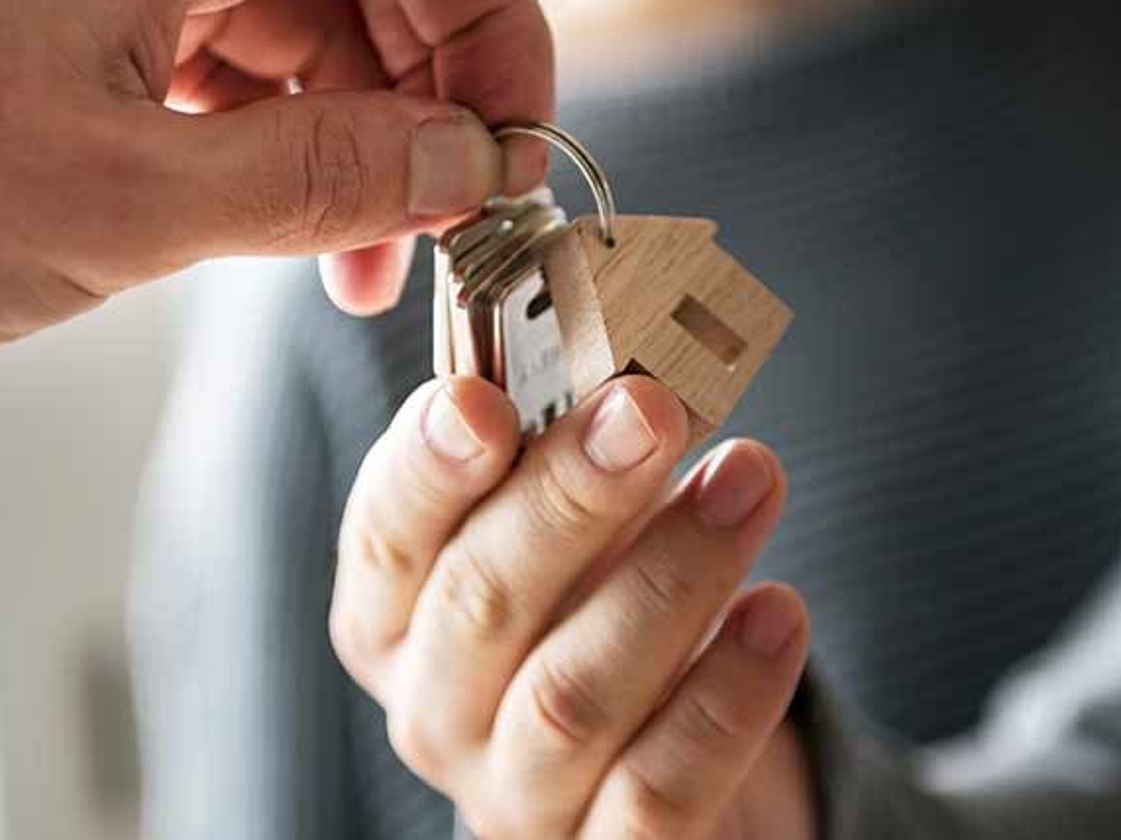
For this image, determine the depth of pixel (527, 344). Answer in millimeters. 553
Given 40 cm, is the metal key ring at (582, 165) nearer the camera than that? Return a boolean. False
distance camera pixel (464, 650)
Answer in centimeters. 57
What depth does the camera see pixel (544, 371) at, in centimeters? 55
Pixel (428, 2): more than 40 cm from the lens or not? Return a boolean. True
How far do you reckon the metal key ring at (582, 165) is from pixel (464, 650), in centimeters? 9
